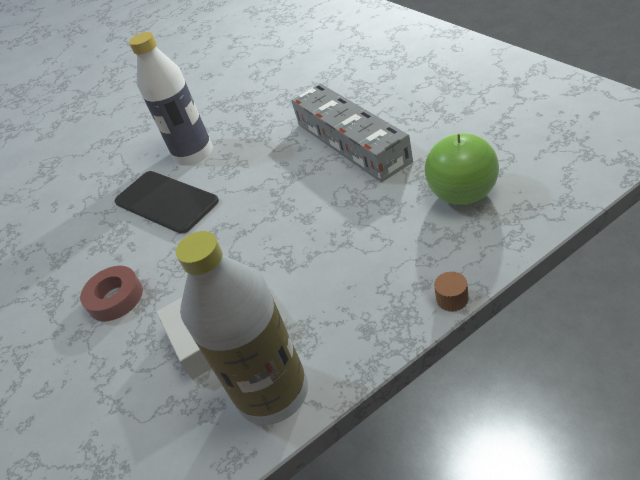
How much distance separates the camera from the bottle at column 240, row 332?
446 millimetres from the camera.
How much distance separates the camera from the box at column 353, row 132?
736 millimetres from the camera.
How much distance separates the camera from the cap at column 451, row 291?
562 millimetres from the camera.
How much distance separates the camera from the phone at column 167, row 201?
780 millimetres from the camera.
